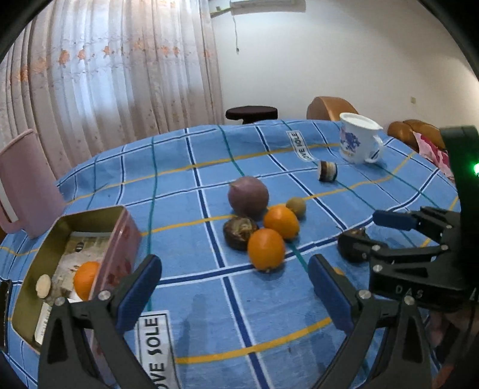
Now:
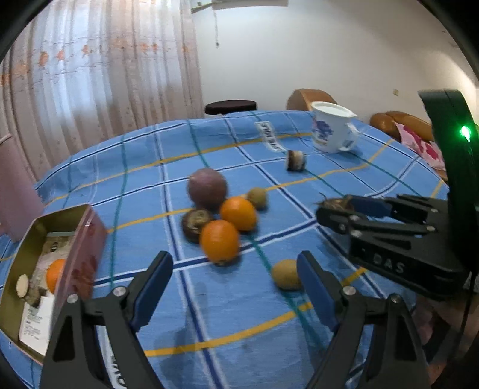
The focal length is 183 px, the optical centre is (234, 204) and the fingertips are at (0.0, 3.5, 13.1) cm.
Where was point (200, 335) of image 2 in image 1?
[247, 340]
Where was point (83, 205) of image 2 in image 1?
[118, 206]
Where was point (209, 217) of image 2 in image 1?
[252, 225]
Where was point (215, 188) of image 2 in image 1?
[260, 197]
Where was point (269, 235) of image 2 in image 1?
[309, 243]
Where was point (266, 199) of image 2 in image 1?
[305, 209]
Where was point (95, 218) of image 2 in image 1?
[129, 221]
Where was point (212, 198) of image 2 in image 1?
[256, 206]
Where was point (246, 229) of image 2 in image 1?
[289, 237]
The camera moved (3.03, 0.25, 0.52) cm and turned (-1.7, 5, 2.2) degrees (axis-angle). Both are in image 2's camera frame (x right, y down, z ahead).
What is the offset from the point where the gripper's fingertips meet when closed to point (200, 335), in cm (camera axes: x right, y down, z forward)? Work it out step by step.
Same point in image 1: (247, 340)
Lens distortion: too large to triangulate
Depth by eye ≈ 11.2 cm
Right of the camera ≈ -2.6 cm
Down from the camera ≈ 9.9 cm
Offset = (right, down, depth) - fingertips = (-2.6, 9.9, 11.2) - (0.0, 3.5, 13.1) = (-2.6, 6.4, -1.9) cm
If I closed now, would that point be between the fingertips? no
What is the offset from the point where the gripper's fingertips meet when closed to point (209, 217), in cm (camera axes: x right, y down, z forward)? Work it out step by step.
Same point in image 1: (252, 225)
Lens distortion: small
Corrected for the turn = (252, 225) rotated by (1.7, -5, -2.2) degrees = (237, 219)
Shift in x = 237 - 209 = 28 px
Pixels from centre = 237 - 234 = 3 px
Depth = (focal length · move right - pixels from centre · move ahead) / shift = (183 · 3.03 - 3 · 0.52) / 28 = (554.49 - 1.56) / 28 = 552.93 / 28 = 19.7 cm
Right of the camera = (x - centre x) · depth / focal length = (209 - 234) · 19.7 / 183 = -2.7 cm
Down from the camera = (y - centre y) · depth / focal length = (217 - 204) · 19.7 / 183 = 1.4 cm
Offset = (right, down, depth) - fingertips = (-2.7, 1.4, 19.7) - (0.0, 3.5, 13.1) = (-2.7, -2.1, 6.6) cm
If I closed now, would that point be between the fingertips? no
